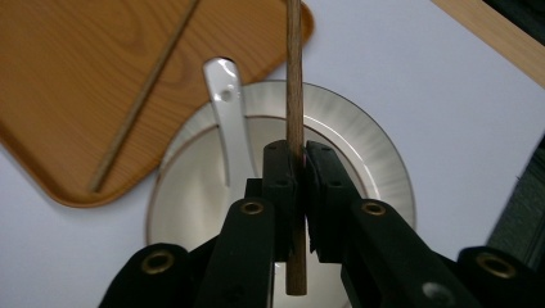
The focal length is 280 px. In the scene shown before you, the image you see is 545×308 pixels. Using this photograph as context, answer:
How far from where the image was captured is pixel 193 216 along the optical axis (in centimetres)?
15.0

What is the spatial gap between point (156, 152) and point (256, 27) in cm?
14.9

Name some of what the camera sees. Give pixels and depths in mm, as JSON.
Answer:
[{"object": "brown chopstick", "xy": [294, 71], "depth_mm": 114}, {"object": "wooden tray", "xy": [58, 77], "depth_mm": 220}, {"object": "white bowl", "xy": [360, 137], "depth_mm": 222}, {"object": "white spoon", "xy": [226, 116], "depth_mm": 147}]

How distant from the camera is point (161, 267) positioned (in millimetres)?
57

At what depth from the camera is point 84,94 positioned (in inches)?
8.64

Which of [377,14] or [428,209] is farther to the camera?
[377,14]

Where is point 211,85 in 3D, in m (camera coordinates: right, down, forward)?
(-0.031, -0.035, 0.143)

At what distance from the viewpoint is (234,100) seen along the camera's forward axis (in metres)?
0.147

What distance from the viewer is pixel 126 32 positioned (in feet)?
0.794

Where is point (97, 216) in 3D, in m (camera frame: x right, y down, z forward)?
(-0.123, 0.044, 0.195)

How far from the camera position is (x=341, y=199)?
0.077m

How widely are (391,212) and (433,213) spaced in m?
0.199

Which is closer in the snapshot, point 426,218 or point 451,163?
point 426,218

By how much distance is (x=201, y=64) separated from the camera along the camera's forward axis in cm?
24.3

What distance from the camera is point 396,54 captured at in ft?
0.932

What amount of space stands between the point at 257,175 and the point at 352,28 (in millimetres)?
207

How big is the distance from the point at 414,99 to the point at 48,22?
0.334 metres

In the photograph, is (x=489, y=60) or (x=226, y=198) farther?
(x=489, y=60)
